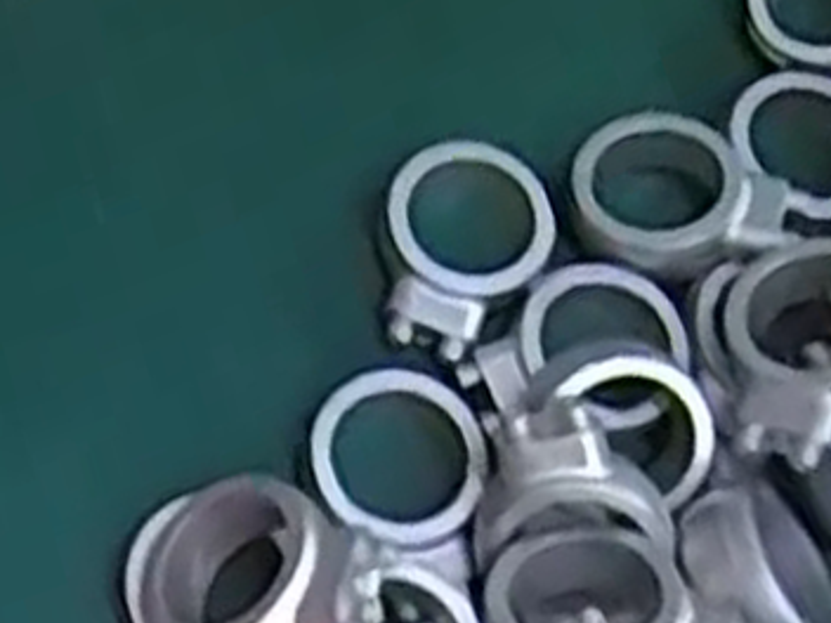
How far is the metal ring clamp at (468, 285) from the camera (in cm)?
26.5
